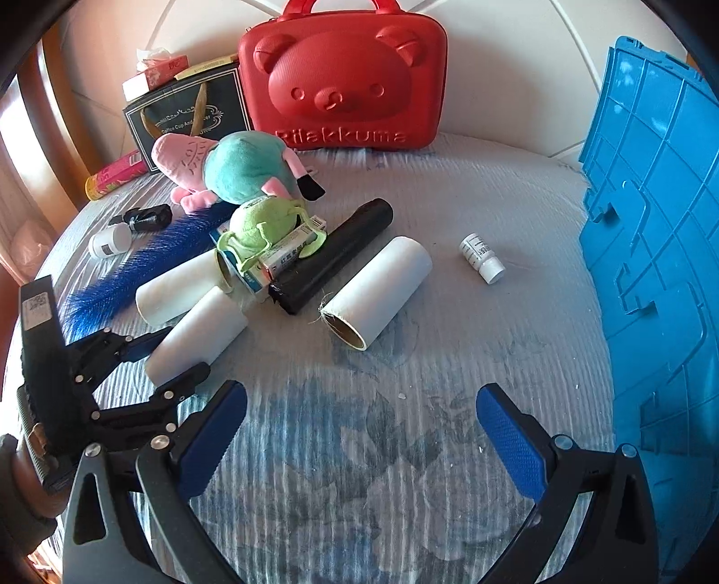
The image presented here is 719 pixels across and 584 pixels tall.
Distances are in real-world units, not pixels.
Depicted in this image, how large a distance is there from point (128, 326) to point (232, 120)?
37.2 cm

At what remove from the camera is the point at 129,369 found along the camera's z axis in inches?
8.63

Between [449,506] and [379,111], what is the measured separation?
1.481ft

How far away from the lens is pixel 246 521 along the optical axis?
15.6 centimetres

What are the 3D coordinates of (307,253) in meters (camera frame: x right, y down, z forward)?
(-0.046, -0.046, 0.240)

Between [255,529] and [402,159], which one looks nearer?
[255,529]

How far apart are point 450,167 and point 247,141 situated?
30.0 cm

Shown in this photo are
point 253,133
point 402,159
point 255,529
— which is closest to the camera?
point 255,529

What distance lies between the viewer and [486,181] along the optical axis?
36.2 cm

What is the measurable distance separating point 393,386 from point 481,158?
41.8 cm

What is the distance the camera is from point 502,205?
33.3cm

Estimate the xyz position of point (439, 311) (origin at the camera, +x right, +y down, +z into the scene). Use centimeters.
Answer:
(7.5, 0.6, 25.1)

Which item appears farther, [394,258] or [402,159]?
[402,159]

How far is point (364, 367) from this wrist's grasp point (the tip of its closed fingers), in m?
0.097

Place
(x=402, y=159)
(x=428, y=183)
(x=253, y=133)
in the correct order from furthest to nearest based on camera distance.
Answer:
(x=402, y=159) → (x=428, y=183) → (x=253, y=133)

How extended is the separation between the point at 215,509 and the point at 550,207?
22.01 inches

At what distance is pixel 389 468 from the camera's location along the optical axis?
18.2cm

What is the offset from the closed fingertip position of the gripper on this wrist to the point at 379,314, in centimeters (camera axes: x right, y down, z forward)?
(1.5, -2.9, 8.1)

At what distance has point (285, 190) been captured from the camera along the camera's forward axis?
0.265 metres

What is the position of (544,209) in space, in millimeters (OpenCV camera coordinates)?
(284, -147, 335)

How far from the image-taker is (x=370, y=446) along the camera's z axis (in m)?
0.191

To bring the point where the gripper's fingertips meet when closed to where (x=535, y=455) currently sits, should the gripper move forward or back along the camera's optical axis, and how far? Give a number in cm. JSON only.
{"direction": "back", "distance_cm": 6.4}

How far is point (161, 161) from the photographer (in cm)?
22.7

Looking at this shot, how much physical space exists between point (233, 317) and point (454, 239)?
0.805 ft

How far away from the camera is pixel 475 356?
0.227 meters

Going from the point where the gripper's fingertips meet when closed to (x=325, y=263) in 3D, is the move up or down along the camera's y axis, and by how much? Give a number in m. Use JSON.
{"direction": "up", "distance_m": 0.074}
